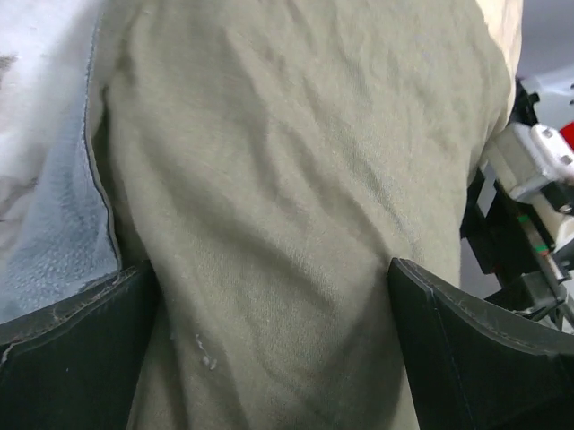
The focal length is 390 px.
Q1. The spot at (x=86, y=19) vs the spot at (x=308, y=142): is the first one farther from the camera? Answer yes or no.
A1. yes

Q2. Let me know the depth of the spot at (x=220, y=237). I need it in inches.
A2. 5.3

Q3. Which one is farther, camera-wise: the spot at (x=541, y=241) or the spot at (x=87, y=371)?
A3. spot at (x=541, y=241)

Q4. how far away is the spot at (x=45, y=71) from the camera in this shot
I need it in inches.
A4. 10.4

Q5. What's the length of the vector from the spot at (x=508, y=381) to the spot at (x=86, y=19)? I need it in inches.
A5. 13.1

